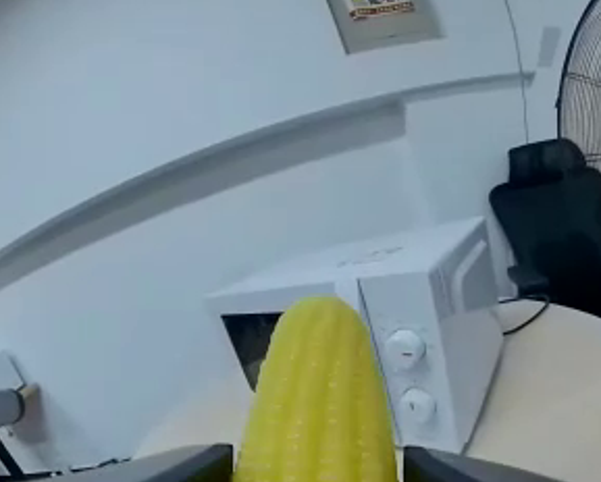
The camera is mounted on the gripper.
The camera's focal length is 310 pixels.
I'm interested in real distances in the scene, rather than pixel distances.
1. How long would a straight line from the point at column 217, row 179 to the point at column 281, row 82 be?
roughly 0.50 m
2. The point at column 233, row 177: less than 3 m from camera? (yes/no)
yes
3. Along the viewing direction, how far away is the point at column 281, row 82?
roughly 1.24 m
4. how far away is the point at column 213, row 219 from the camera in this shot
roughly 1.43 m
